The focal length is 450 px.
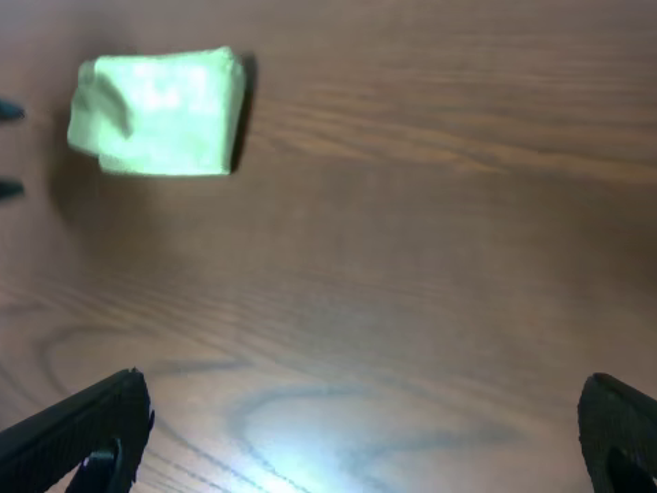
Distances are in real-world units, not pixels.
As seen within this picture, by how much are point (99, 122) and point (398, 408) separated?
1.202 ft

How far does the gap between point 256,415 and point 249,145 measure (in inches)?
9.06

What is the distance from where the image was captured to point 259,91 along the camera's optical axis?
0.424 meters

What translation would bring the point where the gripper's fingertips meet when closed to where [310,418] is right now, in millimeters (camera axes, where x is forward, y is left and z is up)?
(224, 19, -88)

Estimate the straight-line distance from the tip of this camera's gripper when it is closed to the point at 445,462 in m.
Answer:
0.226

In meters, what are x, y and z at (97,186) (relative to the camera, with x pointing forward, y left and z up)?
(0.451, 0.226, 0.059)

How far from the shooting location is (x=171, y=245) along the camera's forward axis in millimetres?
402

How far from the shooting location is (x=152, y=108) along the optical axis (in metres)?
0.417

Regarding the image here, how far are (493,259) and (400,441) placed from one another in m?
0.141

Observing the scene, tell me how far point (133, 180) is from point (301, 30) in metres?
0.217

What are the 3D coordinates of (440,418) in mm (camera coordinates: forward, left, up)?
(291, -75, -114)

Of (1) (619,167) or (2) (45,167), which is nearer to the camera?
(1) (619,167)

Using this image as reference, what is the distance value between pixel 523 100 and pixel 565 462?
258 mm

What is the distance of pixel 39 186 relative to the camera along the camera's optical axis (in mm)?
477

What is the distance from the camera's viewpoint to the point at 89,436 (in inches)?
3.10

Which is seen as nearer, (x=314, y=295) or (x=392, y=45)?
(x=314, y=295)

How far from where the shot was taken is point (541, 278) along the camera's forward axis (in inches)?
11.67

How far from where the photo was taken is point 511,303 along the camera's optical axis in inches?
11.72

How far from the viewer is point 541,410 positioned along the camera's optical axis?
27.3 centimetres

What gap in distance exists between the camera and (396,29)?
0.395 meters

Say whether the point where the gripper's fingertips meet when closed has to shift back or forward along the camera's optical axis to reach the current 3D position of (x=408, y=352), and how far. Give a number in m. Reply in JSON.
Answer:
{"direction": "forward", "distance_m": 0.216}

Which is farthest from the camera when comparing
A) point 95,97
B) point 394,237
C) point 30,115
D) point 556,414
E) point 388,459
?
point 30,115

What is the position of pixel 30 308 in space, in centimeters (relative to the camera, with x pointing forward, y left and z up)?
(43.1, 27.7, -5.8)

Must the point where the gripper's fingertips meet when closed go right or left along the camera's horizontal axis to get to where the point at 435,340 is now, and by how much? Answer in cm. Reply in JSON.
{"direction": "right", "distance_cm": 6.9}

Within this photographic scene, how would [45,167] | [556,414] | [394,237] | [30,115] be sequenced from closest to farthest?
[556,414], [394,237], [45,167], [30,115]

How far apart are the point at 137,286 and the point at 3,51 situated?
39.7 centimetres
